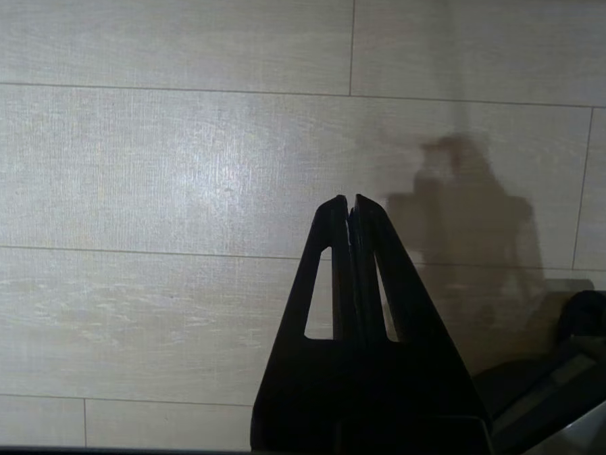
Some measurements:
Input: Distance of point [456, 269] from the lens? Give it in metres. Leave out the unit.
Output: 0.531
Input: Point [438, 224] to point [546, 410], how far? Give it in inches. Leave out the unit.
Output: 9.7
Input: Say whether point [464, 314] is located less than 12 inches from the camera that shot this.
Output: no
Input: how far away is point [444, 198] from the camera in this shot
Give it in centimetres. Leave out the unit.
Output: 52.1
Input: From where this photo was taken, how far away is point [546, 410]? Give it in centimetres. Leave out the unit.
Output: 32.3
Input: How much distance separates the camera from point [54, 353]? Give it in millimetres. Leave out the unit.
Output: 560
